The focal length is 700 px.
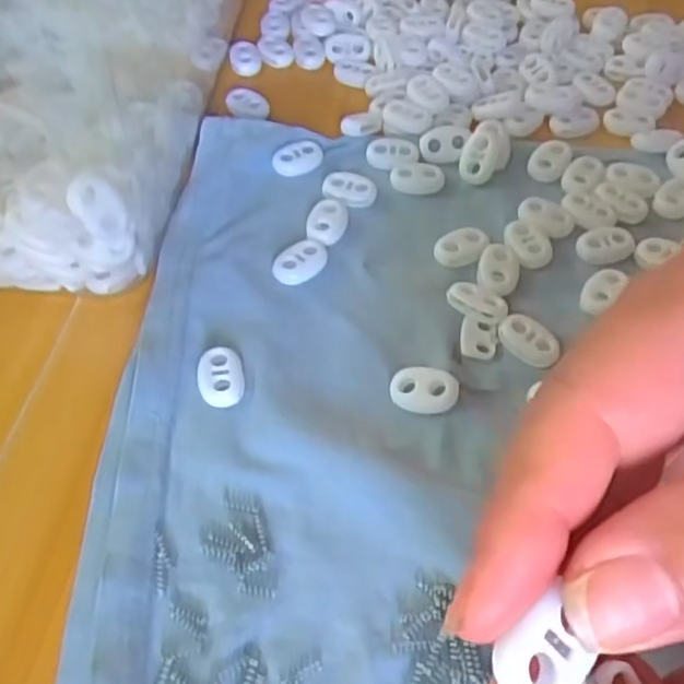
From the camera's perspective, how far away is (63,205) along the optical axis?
22.0 centimetres

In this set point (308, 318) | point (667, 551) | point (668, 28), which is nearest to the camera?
point (667, 551)

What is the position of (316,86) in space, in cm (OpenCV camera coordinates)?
(-1.3, -12.7, 34.7)

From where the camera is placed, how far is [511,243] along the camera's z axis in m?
0.27

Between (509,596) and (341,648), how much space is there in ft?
0.30

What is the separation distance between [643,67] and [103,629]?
0.33m

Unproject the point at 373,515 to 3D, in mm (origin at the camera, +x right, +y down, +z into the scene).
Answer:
(9, 51, 205)

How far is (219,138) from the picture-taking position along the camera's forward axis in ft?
0.97

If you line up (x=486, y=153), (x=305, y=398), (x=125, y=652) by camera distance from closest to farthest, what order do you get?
(x=125, y=652) → (x=305, y=398) → (x=486, y=153)

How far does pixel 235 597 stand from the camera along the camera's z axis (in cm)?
19.4

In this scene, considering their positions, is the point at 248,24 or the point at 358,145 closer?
the point at 358,145

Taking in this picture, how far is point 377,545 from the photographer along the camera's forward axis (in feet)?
0.66

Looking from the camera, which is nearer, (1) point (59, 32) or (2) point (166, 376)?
(2) point (166, 376)

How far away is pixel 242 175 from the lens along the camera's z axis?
288mm

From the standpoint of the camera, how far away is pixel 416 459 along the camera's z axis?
0.701ft

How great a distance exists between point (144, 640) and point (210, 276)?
0.418 ft

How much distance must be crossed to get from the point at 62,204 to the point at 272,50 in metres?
0.17

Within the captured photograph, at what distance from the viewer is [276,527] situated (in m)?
0.21

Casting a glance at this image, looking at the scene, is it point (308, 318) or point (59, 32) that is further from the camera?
point (59, 32)

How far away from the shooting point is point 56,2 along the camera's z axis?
0.36m

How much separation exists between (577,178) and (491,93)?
6.3cm

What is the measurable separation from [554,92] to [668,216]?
79 mm

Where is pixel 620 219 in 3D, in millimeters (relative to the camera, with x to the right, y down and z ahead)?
(110, -49, 276)
